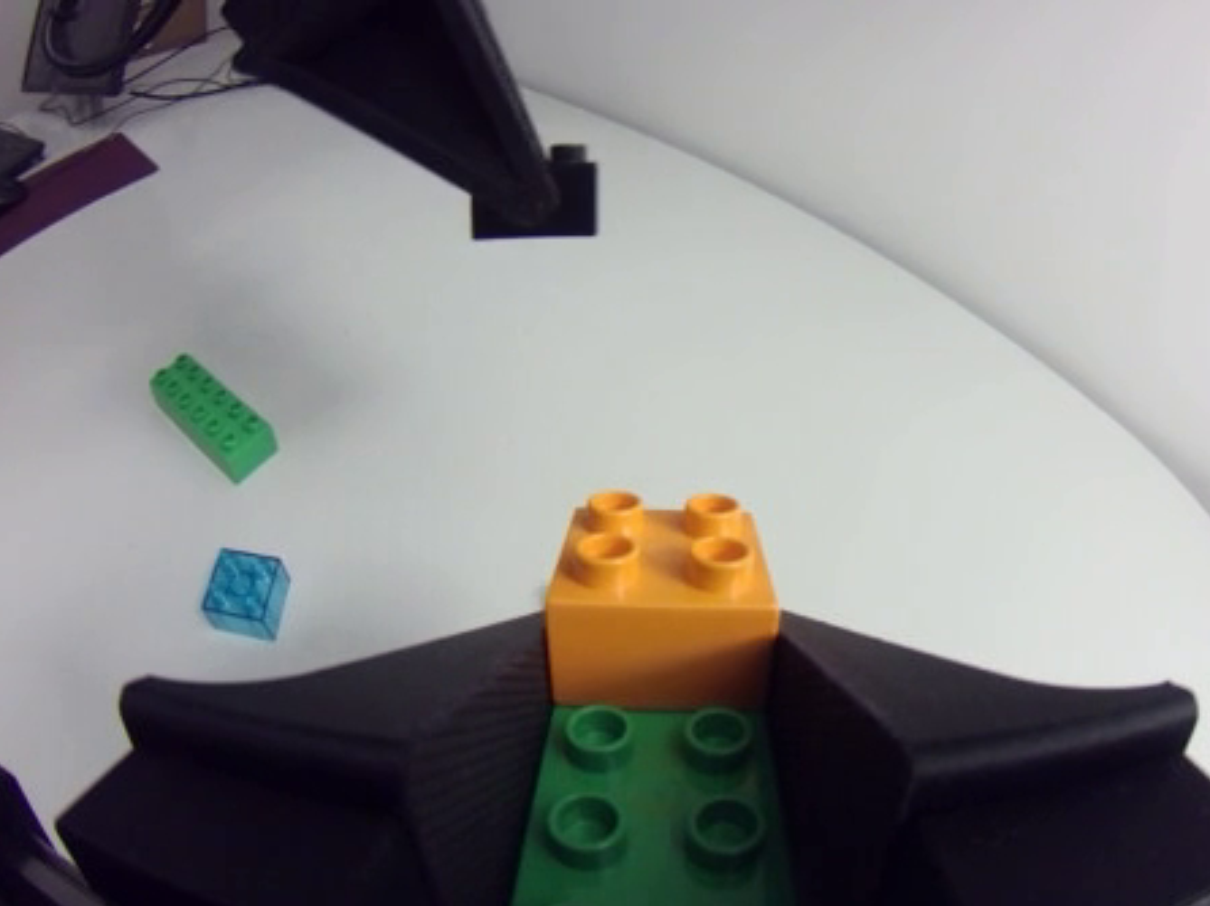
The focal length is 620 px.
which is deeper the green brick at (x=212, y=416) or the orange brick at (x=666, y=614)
the green brick
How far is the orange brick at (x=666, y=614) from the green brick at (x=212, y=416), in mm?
293mm
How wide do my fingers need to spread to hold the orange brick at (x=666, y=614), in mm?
32mm
